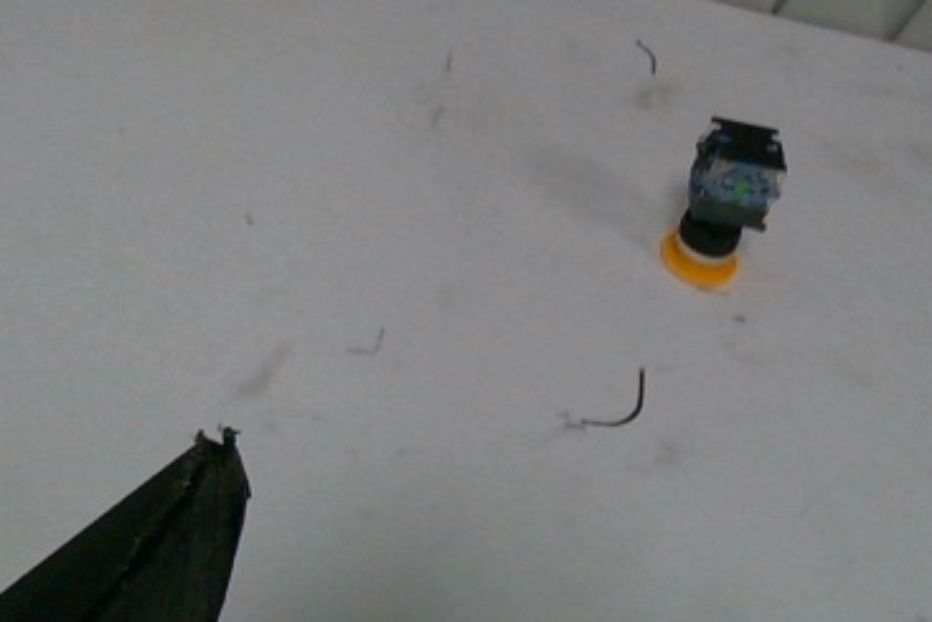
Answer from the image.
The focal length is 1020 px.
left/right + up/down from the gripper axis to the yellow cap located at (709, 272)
The gripper should go 6.7 cm right and 18.5 cm down.
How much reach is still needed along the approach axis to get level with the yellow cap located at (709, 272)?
32.9 cm in the pointing direction.
